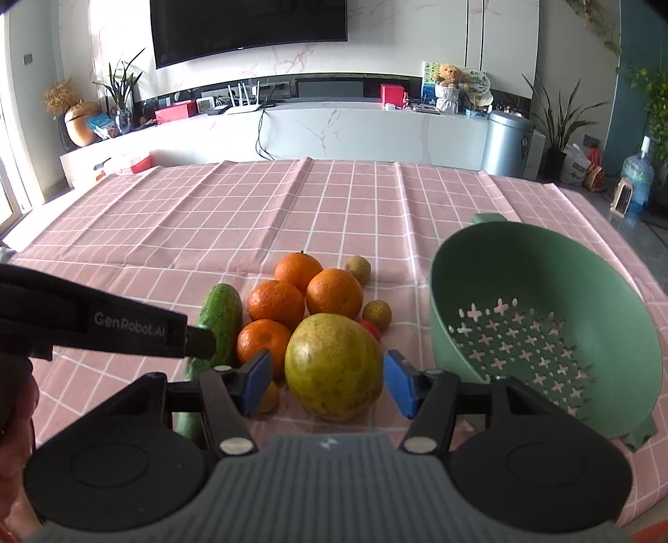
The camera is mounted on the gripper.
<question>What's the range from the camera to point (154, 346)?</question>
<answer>10.4 centimeters.</answer>
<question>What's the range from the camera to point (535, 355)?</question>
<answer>22.8 centimeters.</answer>
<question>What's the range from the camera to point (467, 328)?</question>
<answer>25.4 centimeters.</answer>
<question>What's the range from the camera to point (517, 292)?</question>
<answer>26.2 centimeters.</answer>
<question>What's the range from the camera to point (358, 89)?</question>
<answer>165.3 centimeters.</answer>
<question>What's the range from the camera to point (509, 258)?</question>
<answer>25.0 centimeters.</answer>
